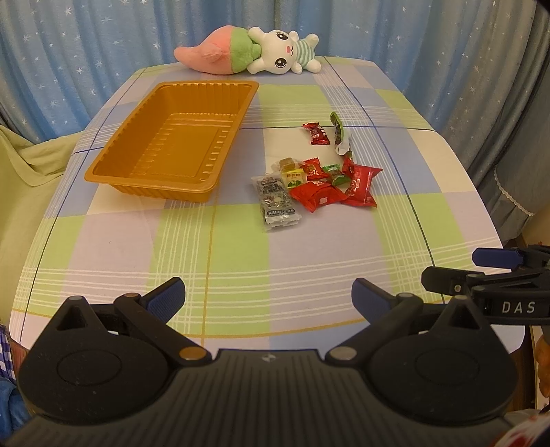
- Estimate the distance between the camera and the empty orange tray at (178, 144). I need it in m. Tell me briefly.
- Its depth is about 0.425 metres.
- whats closer to the camera the lone red candy at (316, 133) or the spot at pixel (109, 100)
Tell me briefly.
- I'd say the lone red candy at (316, 133).
- Does the grey packet at (276, 203) lie farther from the camera than the green-and-silver wrapper at (338, 135)?
- No
- Say which is more distant from the camera: the spot at pixel (458, 212) or the spot at pixel (85, 46). Tell me briefly.
- My answer is the spot at pixel (85, 46).
- Quick one: depth of the spot at pixel (111, 233), in m? Tell me briefly.
- That's 0.323 metres.
- From where this photo was taken, how far away is the spot at pixel (196, 23), in m? Tell me briefly.
- It's about 0.642 metres away.
- Can you measure the grey packet at (276, 203) to the lone red candy at (316, 133), in m? Tell me briefly.
- Around 0.171 metres.
